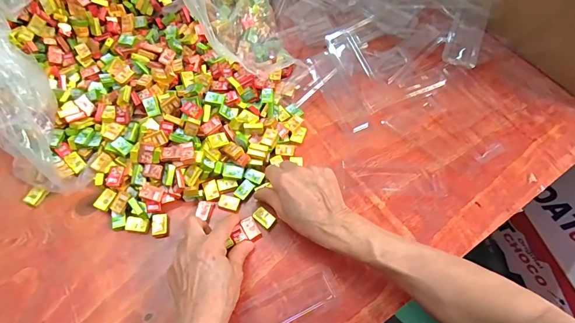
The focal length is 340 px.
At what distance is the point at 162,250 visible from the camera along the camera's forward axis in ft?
1.329

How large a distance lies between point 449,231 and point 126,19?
0.559 m

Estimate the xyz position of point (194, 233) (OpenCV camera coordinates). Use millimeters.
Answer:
(-99, 77, 364)

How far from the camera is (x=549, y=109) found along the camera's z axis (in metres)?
0.499

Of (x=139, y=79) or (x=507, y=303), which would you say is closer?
(x=507, y=303)

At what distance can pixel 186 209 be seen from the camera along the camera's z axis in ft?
1.405

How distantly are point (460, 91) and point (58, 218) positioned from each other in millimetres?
581

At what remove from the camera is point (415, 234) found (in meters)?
0.415

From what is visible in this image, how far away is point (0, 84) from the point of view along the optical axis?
39.3 centimetres

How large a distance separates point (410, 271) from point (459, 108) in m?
0.288

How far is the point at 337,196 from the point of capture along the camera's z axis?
1.238 ft

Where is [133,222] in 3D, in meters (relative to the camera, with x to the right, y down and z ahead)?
(-0.187, 0.074, 0.414)

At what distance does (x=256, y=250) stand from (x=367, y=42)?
0.365 meters

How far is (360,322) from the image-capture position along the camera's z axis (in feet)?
1.205

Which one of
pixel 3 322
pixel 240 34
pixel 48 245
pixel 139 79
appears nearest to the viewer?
pixel 3 322

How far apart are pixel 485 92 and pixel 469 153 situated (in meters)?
0.118

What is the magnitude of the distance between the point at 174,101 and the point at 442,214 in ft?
1.250

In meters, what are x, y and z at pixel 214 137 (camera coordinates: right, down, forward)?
(-0.093, -0.030, 0.432)

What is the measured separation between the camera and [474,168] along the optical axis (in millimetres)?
459

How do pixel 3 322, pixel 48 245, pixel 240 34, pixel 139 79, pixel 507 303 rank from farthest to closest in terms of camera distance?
pixel 240 34, pixel 139 79, pixel 48 245, pixel 3 322, pixel 507 303

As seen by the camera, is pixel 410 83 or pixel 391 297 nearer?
pixel 391 297

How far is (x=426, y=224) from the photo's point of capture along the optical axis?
424mm

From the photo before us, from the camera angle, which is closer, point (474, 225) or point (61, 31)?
point (474, 225)
